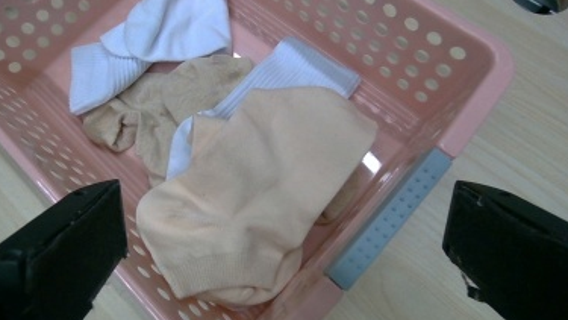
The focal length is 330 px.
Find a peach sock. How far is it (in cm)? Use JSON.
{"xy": [261, 176], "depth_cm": 20.8}
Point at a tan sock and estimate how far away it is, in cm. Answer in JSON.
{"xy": [155, 102], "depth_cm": 25.6}
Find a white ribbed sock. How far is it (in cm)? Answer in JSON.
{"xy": [291, 72], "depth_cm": 24.9}
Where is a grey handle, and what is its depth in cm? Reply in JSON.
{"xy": [391, 216], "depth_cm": 14.6}
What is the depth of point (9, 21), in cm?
24.0
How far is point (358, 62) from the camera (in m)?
0.244
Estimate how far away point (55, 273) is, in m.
0.060
